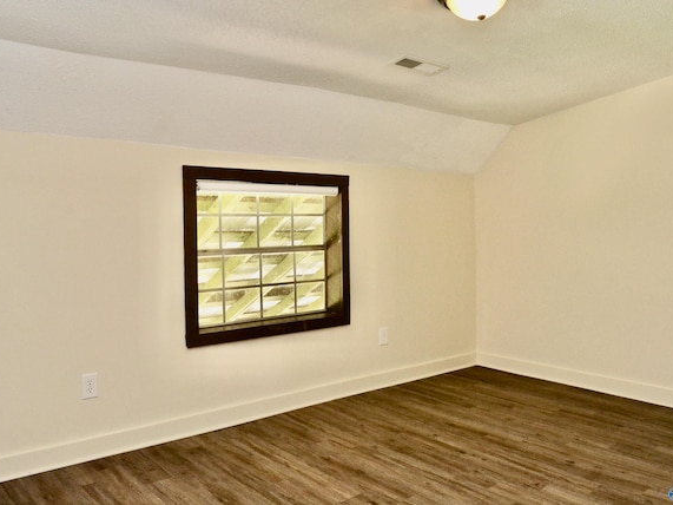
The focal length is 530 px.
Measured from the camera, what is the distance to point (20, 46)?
2373mm

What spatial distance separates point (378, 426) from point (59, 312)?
195 cm

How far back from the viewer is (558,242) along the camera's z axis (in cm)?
417

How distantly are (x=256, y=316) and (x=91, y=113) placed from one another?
2.10 metres

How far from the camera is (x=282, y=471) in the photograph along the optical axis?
2.67 metres

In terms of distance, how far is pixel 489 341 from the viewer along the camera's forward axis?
4735 millimetres

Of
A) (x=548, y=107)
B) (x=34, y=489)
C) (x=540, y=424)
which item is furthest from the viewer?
(x=548, y=107)

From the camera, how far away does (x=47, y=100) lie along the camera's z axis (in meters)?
2.63

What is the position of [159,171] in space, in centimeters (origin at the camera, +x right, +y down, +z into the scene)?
(-104, -47, 312)

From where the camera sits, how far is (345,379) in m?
3.94

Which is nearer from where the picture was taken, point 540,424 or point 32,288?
point 32,288

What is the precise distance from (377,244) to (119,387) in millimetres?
2097

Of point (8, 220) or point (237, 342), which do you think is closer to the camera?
point (8, 220)

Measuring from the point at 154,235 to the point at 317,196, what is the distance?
1.32 meters

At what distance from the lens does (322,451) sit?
2.91 metres

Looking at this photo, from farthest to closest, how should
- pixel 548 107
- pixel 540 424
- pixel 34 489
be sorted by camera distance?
pixel 548 107 > pixel 540 424 > pixel 34 489

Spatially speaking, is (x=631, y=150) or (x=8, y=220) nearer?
(x=8, y=220)

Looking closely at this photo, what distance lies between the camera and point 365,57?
274 cm

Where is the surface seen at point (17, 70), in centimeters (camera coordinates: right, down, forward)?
(-147, -84, 246)

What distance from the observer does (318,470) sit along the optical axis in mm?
2673

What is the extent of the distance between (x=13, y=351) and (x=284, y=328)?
1.58m

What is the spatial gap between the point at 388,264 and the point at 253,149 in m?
1.45

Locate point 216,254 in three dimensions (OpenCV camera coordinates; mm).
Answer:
(-787, 12, 3471)
